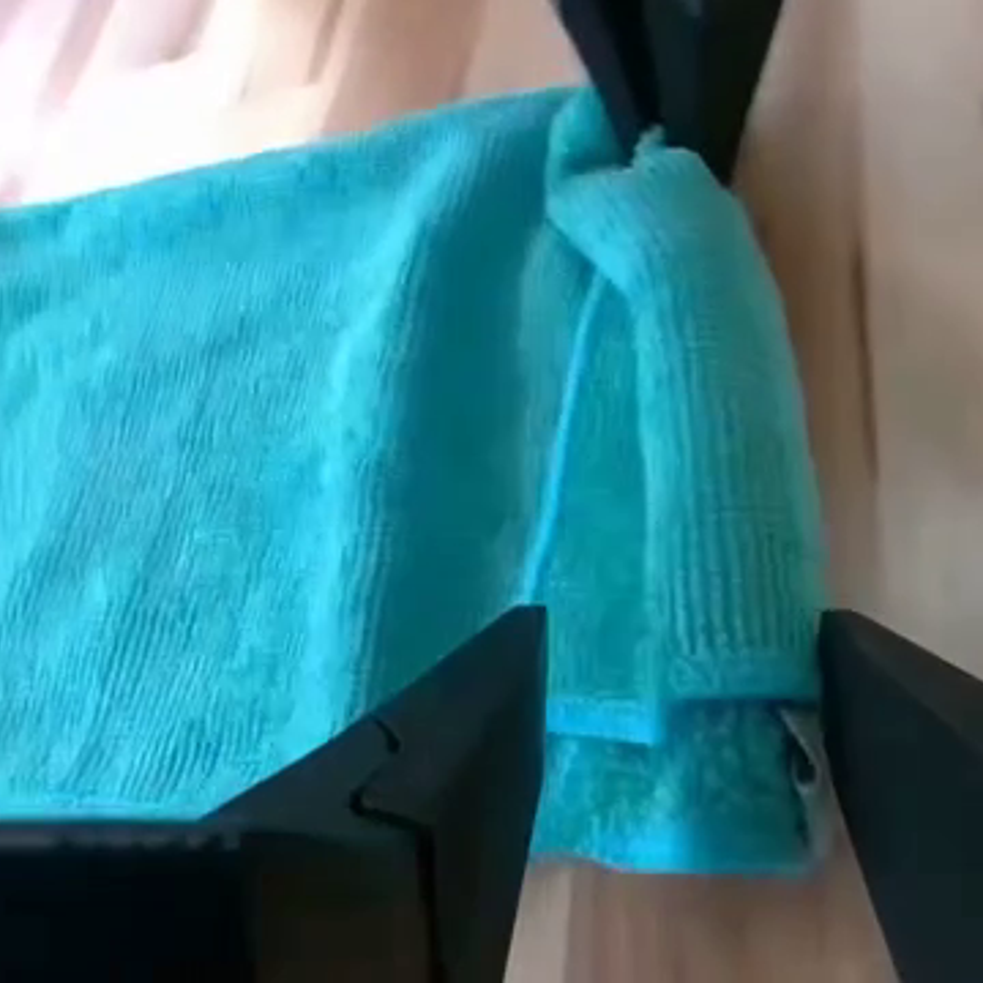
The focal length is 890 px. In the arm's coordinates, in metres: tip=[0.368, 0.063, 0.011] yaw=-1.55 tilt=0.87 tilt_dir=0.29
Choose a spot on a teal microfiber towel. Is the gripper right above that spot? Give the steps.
Teal microfiber towel: at (323, 397)
Going straight down, the gripper lands at: (702, 656)
Error right in the picture ≈ -0.072 m
Error up in the picture ≈ 0.061 m
Picture right, in the arm's axes = (cos(yaw), sin(yaw)) = (cos(-1.55), sin(-1.55)) = (0.021, -1.000)
Picture up, in the arm's axes = (-sin(yaw), cos(yaw)) = (1.000, 0.021)
Move = error right × picture right + error up × picture up = -0.072 × (0.021, -1.000) + 0.061 × (1.000, 0.021) = (0.059, 0.073) m
Goal = tip + move = (0.368, 0.063) + (0.059, 0.073) = (0.427, 0.136) m
Distance to move = √(0.059² + 0.073²) = 0.094 m
Lined up (within 0.02 m)? 0.094 ≥ 0.02, so no
